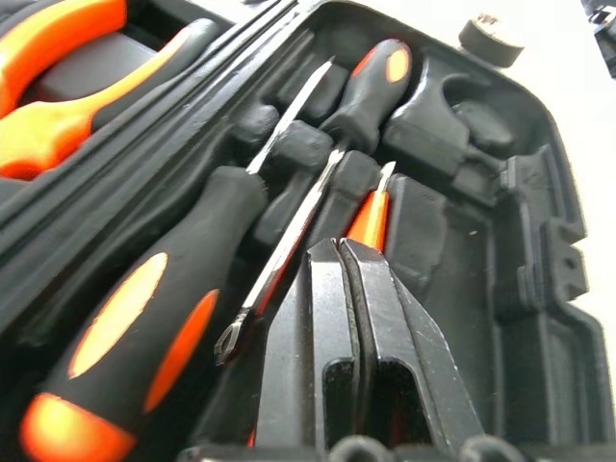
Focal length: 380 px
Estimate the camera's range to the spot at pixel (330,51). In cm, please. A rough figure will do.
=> 19cm.
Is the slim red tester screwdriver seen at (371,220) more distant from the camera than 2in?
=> Yes.
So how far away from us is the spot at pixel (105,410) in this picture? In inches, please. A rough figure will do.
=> 3in.
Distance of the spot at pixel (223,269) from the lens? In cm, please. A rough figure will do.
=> 10cm.
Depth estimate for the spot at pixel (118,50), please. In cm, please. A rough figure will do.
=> 14cm.
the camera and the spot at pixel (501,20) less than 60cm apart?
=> Yes.
